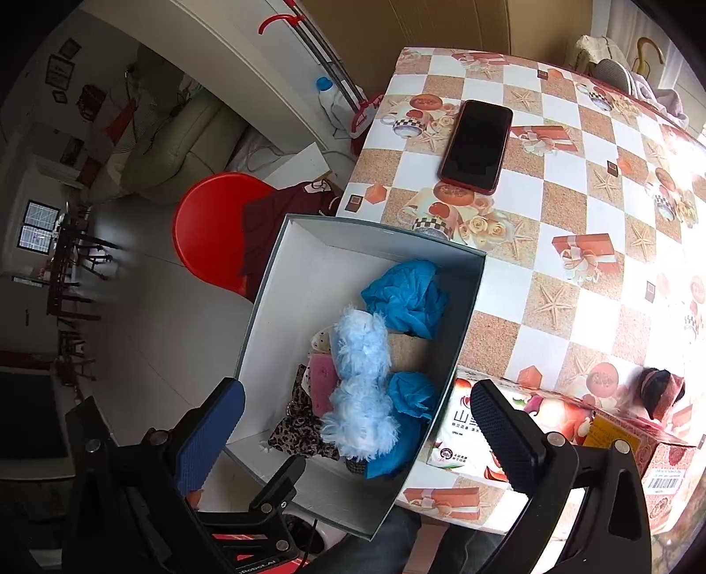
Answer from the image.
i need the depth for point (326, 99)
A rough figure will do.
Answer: 35 in.
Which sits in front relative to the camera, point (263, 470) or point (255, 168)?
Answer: Point (263, 470).
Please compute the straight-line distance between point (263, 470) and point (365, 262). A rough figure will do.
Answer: Approximately 11 in.
